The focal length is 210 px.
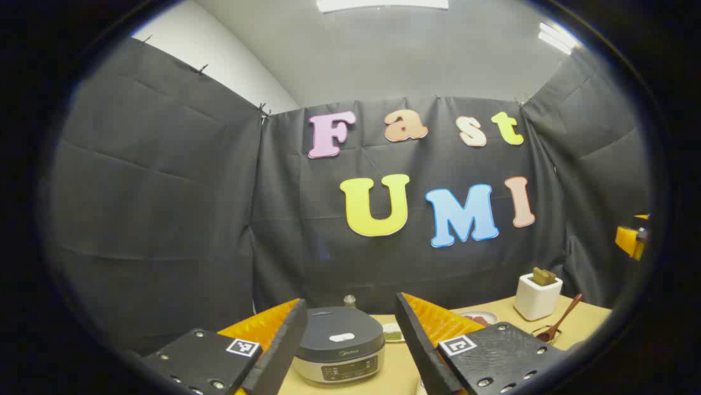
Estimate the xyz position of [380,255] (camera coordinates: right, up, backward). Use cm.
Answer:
(14.4, -31.0, -91.6)

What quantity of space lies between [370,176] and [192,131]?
3.243ft

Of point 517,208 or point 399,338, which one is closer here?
point 399,338

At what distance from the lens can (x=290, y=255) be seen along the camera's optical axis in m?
0.974

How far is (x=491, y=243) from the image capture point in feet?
2.671

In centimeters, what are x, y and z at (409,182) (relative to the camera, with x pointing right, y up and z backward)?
(29.8, 8.8, -99.2)

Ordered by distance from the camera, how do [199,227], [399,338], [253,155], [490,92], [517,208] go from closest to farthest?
[399,338] < [199,227] < [517,208] < [253,155] < [490,92]

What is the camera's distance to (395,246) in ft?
3.004

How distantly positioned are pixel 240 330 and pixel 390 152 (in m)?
1.085

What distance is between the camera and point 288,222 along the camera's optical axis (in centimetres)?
101.9

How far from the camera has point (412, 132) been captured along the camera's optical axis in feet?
3.504

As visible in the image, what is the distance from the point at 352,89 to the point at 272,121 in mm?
1938

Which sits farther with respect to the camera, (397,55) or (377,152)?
(397,55)

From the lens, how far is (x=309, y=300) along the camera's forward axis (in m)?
0.900

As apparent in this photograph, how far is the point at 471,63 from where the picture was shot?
1699mm

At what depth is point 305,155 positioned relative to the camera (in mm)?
1154

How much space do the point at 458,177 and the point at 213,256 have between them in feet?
4.280

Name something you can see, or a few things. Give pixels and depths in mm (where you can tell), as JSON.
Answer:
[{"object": "wooden table", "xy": [382, 392]}, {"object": "small bottle", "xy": [348, 300], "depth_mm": 626}, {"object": "wooden spoon", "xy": [569, 309]}, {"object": "white chopstick holder", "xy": [537, 296]}]
